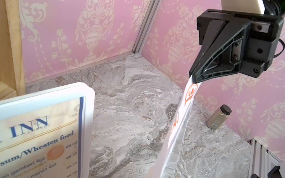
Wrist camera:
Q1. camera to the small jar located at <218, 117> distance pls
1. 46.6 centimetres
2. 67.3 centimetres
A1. 2

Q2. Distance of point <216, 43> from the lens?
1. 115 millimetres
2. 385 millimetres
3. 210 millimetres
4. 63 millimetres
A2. 3

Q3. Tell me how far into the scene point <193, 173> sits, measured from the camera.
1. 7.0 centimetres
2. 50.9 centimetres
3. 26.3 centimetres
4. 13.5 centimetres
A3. 2

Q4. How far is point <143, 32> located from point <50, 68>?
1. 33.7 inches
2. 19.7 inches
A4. 2

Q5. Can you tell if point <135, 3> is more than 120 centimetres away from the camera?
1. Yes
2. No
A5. 2

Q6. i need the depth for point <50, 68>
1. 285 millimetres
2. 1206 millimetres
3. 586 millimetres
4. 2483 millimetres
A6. 3

